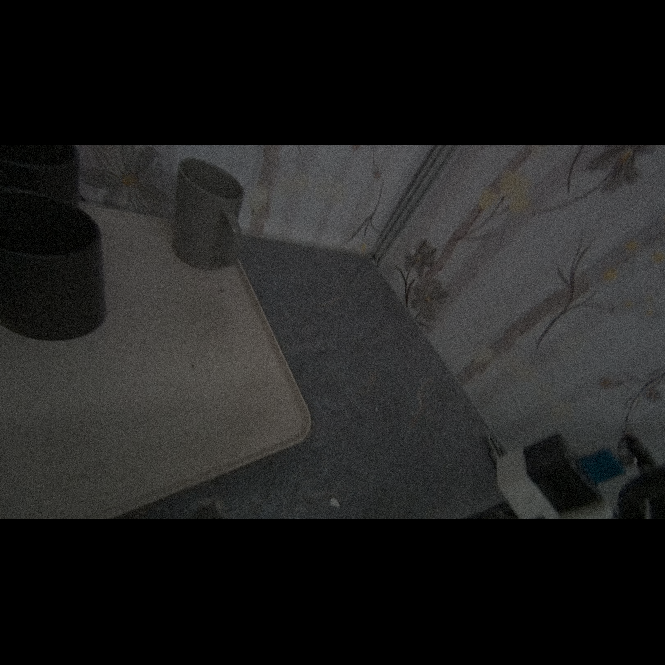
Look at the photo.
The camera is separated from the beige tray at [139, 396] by 28.0 centimetres.
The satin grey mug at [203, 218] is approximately 8.8 centimetres in width.
